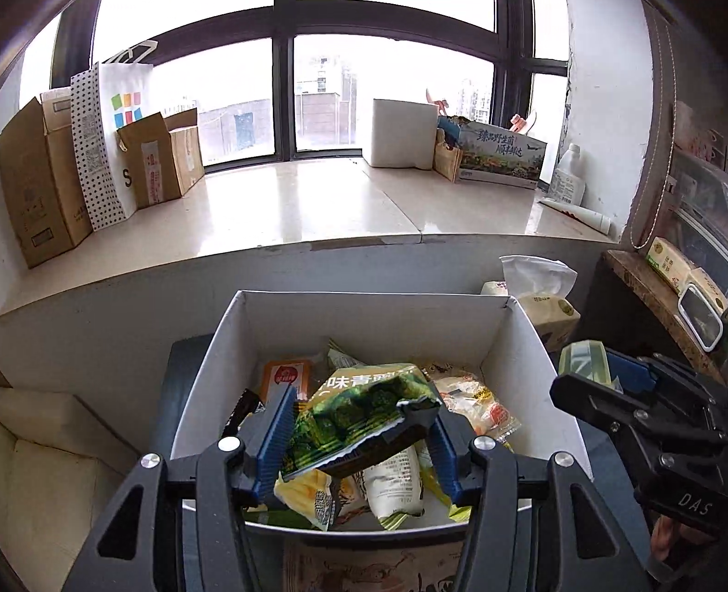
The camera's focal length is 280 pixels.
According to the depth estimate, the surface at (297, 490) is 15.3 cm from the camera.
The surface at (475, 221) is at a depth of 41.0 cm.
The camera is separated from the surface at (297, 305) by 27.4 cm.
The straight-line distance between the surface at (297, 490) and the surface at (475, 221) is 41.9 cm.
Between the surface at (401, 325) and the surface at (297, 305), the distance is 10.7 cm.
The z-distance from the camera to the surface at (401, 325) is 29.1 cm.
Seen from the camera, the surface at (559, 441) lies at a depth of 16.6 cm.
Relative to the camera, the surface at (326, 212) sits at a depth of 40.1 cm.
